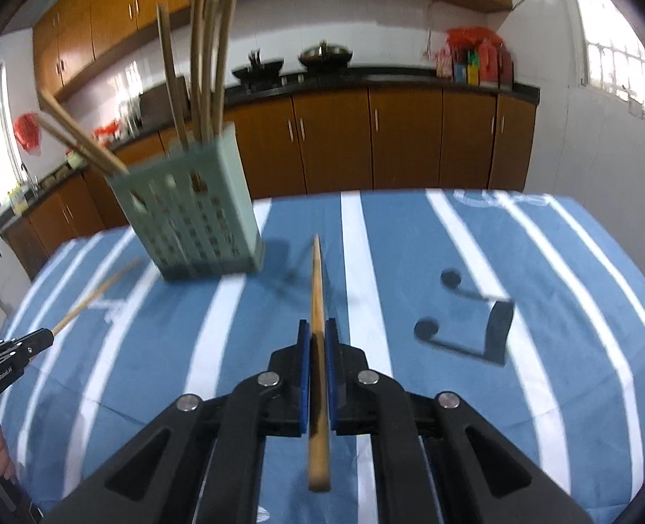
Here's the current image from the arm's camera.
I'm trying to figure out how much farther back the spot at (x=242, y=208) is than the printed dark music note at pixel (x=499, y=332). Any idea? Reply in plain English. About 5.6 cm further away.
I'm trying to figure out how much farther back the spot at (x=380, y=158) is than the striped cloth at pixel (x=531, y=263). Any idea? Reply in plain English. About 109.3 cm further away.
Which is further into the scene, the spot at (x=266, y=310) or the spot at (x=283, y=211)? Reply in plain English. The spot at (x=283, y=211) is more distant.
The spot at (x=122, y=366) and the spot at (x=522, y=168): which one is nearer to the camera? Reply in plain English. The spot at (x=122, y=366) is nearer the lens.
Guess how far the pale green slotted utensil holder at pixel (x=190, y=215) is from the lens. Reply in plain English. Its depth is about 21.9 cm.
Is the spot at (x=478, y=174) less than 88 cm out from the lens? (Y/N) N
